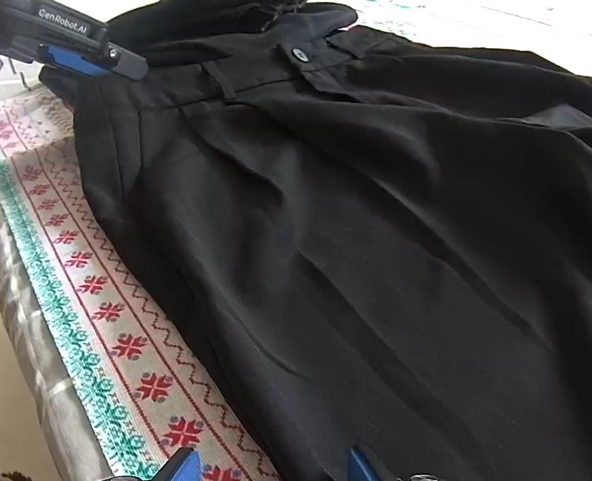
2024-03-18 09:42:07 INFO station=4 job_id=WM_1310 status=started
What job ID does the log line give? The job ID in the log line is WM_1310.
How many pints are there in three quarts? Six pints
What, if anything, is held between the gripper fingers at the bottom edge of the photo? Nothing that can be seen
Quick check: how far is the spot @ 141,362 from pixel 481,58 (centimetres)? 34 centimeters.
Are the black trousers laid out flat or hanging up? The black trousers are laid out on a flat surface.
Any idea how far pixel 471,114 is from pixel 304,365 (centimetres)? 24 centimeters.
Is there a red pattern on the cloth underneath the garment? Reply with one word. Yes
